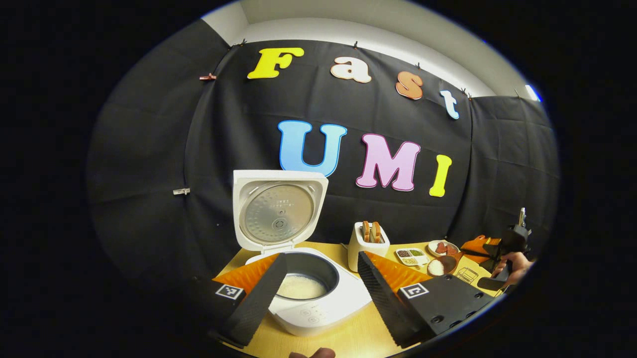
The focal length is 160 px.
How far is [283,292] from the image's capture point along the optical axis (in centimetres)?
32.9

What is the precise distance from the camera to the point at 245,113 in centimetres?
68.0

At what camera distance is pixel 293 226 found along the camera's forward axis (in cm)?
42.7

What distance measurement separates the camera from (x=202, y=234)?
710 millimetres

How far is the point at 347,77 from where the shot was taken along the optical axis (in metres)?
0.699

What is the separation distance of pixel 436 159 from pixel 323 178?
0.844 m

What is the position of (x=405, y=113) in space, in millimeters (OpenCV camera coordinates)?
(496, -448, 745)

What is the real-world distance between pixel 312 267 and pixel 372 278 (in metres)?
0.391

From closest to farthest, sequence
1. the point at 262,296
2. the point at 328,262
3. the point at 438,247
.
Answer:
the point at 262,296 → the point at 328,262 → the point at 438,247

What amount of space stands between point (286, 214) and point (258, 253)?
37.7cm

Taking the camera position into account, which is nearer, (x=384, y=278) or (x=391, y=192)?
(x=384, y=278)

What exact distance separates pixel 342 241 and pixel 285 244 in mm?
480

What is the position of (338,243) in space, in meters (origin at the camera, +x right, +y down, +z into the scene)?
(0.105, 0.390, 0.815)

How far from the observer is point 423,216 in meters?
0.853

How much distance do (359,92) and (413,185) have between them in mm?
669

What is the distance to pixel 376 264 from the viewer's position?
11.0cm

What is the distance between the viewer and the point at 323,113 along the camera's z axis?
72.1 cm

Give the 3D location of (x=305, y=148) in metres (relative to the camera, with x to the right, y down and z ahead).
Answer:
(-0.065, -0.175, 0.737)

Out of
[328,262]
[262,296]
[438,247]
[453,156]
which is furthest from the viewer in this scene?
[453,156]

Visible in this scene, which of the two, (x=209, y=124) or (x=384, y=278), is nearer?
(x=384, y=278)

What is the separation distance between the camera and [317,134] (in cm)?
73.4

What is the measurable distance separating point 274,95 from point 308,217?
0.686 metres
